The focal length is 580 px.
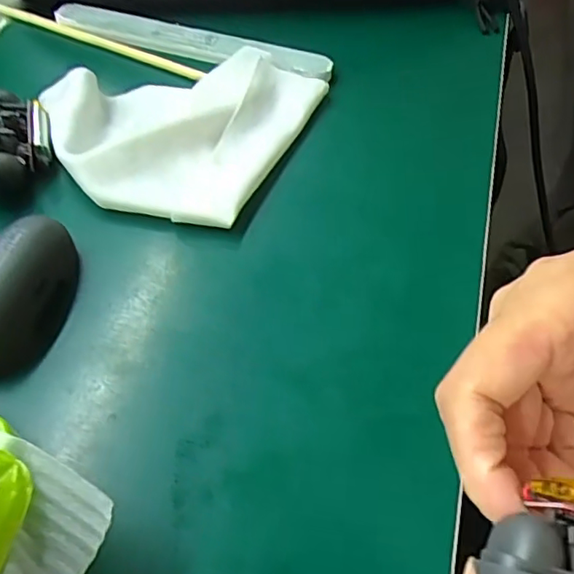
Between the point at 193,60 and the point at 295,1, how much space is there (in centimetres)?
8.0

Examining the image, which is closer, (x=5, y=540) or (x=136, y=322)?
(x=5, y=540)

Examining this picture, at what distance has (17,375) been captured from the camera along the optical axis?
21.2cm

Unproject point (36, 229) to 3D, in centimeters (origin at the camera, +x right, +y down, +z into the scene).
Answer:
(-9.8, -2.2, 22.5)

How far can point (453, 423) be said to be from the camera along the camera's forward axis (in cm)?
15.9

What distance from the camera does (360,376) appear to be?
0.712 feet

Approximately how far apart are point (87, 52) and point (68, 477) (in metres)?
0.277

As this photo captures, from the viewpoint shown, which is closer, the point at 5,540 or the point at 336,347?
the point at 5,540

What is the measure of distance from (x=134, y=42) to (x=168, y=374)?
0.725ft

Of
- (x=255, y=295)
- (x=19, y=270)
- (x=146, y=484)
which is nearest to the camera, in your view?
(x=146, y=484)

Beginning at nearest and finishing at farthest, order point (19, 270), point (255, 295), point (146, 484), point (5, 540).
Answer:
1. point (5, 540)
2. point (146, 484)
3. point (19, 270)
4. point (255, 295)

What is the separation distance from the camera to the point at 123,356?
8.64 inches

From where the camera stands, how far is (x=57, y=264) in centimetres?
23.2

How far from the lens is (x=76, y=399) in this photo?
20.9 centimetres

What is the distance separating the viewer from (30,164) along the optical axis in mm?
272

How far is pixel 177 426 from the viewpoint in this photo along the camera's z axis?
0.667 feet

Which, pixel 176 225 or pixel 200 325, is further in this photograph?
pixel 176 225

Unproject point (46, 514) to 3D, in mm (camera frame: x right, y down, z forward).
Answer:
(-69, 65, 163)

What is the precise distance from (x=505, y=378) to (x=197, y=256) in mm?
140

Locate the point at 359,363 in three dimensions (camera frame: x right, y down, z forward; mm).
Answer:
(28, 29, 220)

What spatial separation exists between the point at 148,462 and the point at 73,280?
0.088 meters

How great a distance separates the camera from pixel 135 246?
0.254 metres

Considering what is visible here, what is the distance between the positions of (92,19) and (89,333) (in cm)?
21.9
